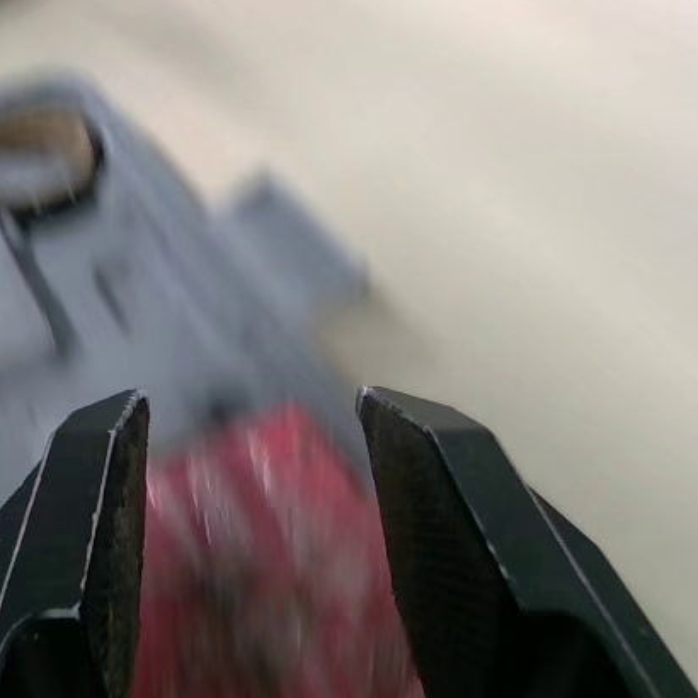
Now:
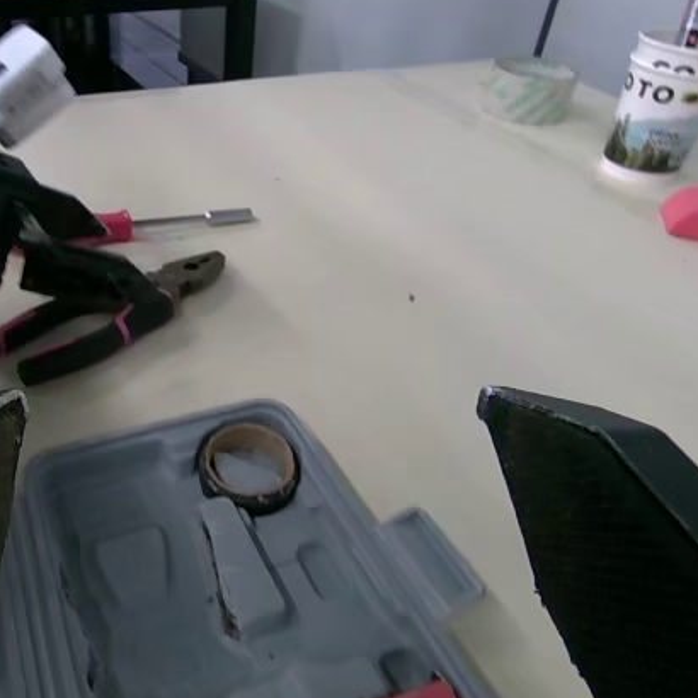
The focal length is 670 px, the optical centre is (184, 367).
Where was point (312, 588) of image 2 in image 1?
[108, 312]
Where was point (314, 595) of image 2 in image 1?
[110, 321]
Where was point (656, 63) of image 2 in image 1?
out of view
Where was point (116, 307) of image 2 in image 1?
out of view
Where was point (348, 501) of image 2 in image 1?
[169, 189]
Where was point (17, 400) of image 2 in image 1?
on the gripper
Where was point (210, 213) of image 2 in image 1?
out of view
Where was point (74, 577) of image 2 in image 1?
out of view
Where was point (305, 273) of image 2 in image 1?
out of view
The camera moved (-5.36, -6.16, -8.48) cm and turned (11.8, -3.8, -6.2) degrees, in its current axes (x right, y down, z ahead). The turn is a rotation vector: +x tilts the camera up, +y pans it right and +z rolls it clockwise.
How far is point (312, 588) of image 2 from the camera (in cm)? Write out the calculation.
Same point in image 1: (108, 312)
Lens distortion: small
With the camera's turn undone = (108, 312) rotated by (-11.8, 3.8, 6.2) degrees = (152, 445)
Disparity in x = 152 - 312 = -160 px
Pixels from centre = 152 - 184 = -32 px
Depth = (focal length × move right - pixels from centre × move ahead) / disparity = (670 × (-5.36) - (-32) × (-8.48)) / (-160) = (-3591.2 - 271.36) / (-160) = -3862.56 / (-160) = 24.1 cm
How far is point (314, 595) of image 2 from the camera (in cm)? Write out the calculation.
Same point in image 1: (110, 321)
Lens distortion: small
With the camera's turn undone = (110, 321) rotated by (-11.8, 3.8, 6.2) degrees = (152, 454)
Disparity in x = 152 - 314 = -162 px
Pixels from centre = 152 - 184 = -32 px
Depth = (focal length × move right - pixels from centre × move ahead) / disparity = (670 × (-5.36) - (-32) × (-8.48)) / (-162) = (-3591.2 - 271.36) / (-162) = -3862.56 / (-162) = 23.8 cm
